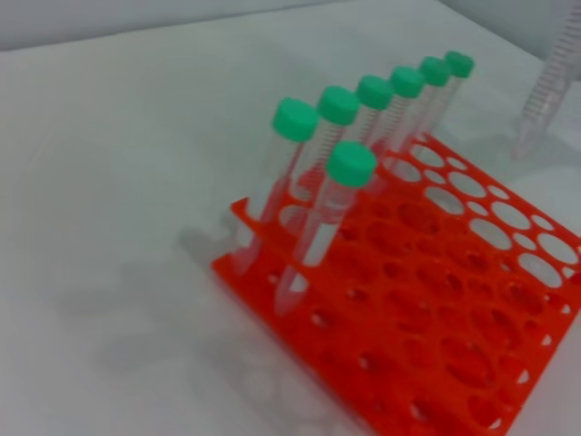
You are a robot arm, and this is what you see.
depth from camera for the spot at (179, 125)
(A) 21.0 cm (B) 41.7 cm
B
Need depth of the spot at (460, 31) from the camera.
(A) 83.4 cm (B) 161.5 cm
A
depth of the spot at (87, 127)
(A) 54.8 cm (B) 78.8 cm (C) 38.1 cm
C
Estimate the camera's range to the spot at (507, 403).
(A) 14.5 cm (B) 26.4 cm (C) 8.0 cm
B
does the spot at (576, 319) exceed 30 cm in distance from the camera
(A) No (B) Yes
B
